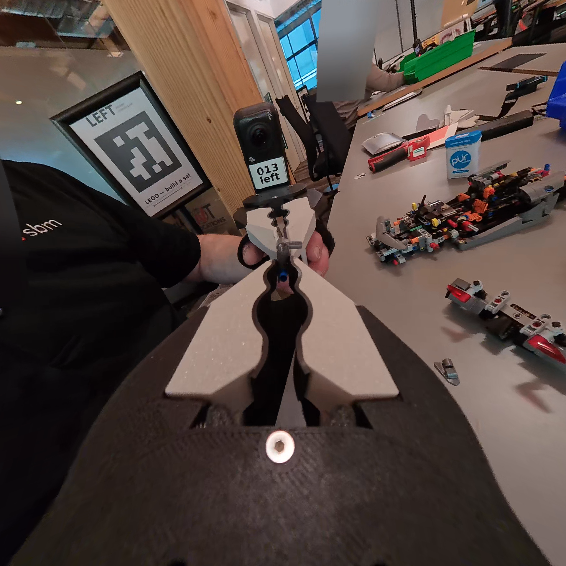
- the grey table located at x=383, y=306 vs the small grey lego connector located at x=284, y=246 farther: grey table
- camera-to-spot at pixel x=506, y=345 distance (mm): 216
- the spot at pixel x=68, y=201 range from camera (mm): 301
